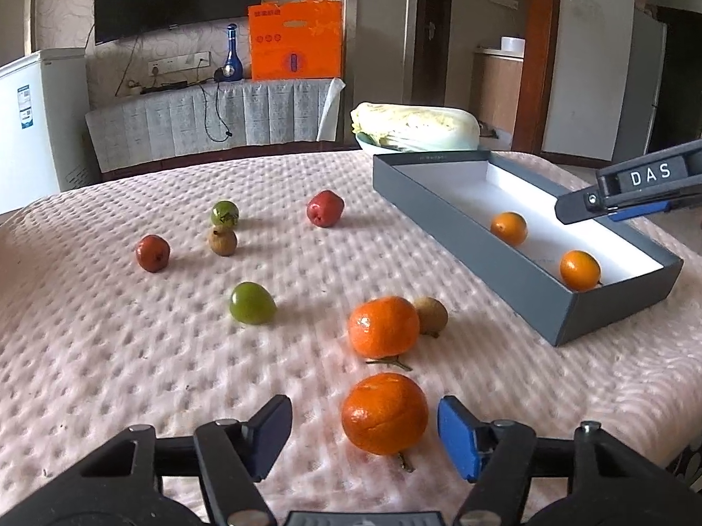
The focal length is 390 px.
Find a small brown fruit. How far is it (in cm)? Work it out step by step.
Location: (431, 315)
Edge pixels: (428, 297), (437, 336)
Size in pixels = √((437 - 428)² + (336 - 297)²) = 40 px
True size ≈ 2.5 cm
Depth = focal length · true size / size in pixels = 390 · 2.5 / 40 = 24.4 cm
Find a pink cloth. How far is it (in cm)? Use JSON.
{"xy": [104, 351], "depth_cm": 22.0}
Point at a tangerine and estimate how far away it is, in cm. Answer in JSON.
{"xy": [385, 412], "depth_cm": 16.1}
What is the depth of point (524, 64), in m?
2.247
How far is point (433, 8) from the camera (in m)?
2.689
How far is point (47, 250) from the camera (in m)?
0.326
